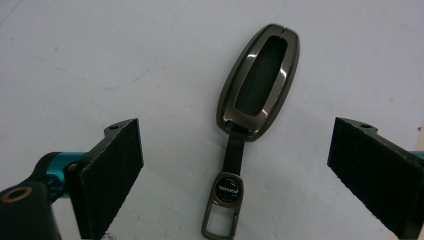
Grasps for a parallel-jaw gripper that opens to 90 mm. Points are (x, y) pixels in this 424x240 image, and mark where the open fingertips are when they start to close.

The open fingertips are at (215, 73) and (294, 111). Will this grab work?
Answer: Yes

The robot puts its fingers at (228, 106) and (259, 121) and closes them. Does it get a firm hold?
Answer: No

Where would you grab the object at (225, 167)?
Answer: [[202, 97], [288, 132]]

